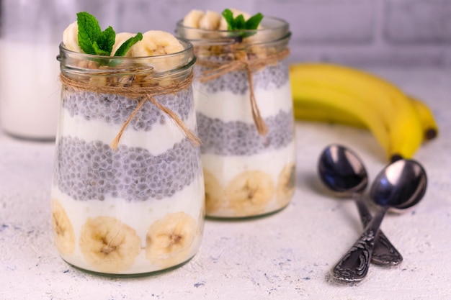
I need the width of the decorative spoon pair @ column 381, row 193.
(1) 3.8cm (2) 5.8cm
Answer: (2) 5.8cm
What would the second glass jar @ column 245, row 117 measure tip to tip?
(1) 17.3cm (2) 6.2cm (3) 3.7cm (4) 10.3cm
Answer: (4) 10.3cm
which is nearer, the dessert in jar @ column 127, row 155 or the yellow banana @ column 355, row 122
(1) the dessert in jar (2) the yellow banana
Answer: (1) the dessert in jar
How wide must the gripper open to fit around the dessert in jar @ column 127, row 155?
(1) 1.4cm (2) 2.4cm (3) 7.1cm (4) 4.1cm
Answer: (3) 7.1cm
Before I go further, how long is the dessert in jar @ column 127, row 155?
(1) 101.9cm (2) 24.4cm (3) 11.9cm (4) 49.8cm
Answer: (3) 11.9cm
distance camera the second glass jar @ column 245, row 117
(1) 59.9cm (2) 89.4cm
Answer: (1) 59.9cm
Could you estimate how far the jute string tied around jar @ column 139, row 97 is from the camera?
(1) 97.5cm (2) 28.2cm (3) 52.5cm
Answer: (3) 52.5cm
